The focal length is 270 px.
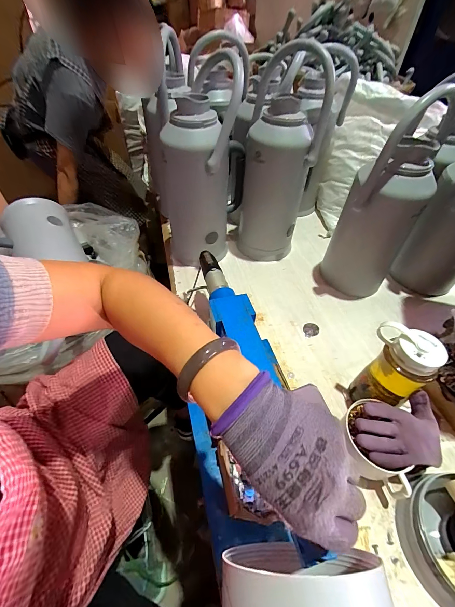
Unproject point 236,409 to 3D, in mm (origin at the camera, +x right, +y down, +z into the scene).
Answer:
(7, 80, 204)

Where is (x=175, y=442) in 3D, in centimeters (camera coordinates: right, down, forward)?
(-20.4, 54.4, 106.5)

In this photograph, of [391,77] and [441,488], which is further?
[391,77]

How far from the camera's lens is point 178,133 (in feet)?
1.87

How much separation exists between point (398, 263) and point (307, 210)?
0.38 meters

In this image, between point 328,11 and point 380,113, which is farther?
point 328,11

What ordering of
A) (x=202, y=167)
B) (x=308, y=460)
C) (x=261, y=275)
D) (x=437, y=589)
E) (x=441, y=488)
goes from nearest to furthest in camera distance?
(x=308, y=460), (x=437, y=589), (x=441, y=488), (x=202, y=167), (x=261, y=275)

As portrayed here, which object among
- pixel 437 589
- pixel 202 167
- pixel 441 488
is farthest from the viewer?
pixel 202 167

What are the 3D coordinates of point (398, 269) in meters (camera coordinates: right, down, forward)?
(0.470, -0.094, 0.745)

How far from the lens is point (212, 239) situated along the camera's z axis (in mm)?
719

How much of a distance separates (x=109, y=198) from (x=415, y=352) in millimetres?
1325

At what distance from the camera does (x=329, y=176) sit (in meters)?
0.90

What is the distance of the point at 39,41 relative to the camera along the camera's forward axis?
0.89 m

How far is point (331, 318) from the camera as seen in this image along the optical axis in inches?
26.82

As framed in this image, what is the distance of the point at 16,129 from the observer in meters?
1.04

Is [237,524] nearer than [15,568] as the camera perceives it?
No

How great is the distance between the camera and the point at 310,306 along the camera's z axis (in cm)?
70.6

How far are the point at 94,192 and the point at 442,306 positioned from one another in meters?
1.39

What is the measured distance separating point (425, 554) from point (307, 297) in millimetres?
506

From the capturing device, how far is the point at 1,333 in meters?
0.24

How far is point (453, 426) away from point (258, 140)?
68.7cm

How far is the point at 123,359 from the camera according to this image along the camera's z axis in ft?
1.79

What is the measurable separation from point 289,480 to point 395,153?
0.57 metres
